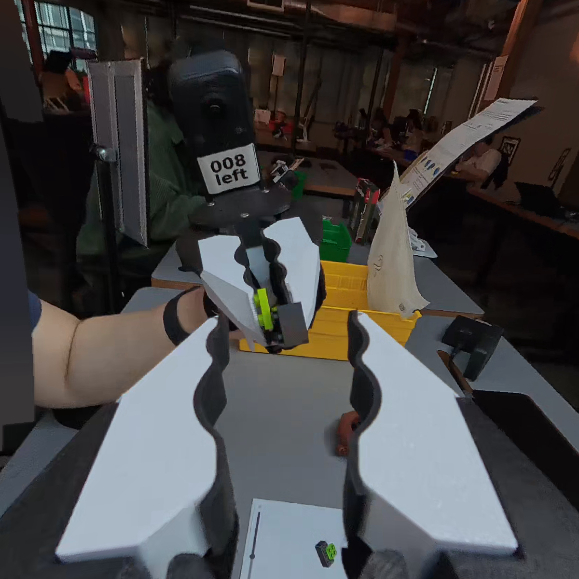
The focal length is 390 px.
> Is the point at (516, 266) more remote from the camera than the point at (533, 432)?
yes
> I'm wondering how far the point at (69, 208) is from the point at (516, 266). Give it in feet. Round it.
approx. 13 feet
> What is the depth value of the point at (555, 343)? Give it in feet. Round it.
approx. 8 feet
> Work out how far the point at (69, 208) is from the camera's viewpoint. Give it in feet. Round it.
approx. 4 feet
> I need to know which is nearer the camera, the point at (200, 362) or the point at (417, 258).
the point at (200, 362)
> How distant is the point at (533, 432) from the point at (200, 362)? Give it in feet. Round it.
approx. 2 feet
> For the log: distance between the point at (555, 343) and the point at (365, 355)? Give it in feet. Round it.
approx. 10 feet
